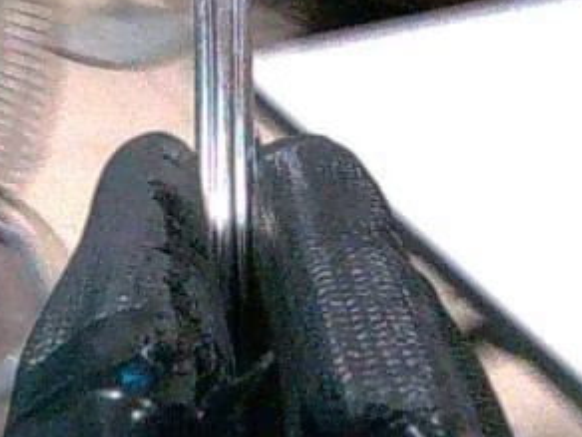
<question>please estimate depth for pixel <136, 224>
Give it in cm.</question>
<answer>Somewhere near 7.1cm.</answer>
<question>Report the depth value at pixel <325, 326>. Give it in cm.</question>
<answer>6.5cm or so.</answer>
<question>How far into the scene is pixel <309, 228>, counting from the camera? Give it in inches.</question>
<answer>Estimated at 2.9in.</answer>
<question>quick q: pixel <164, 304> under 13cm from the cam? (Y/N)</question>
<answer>Y</answer>
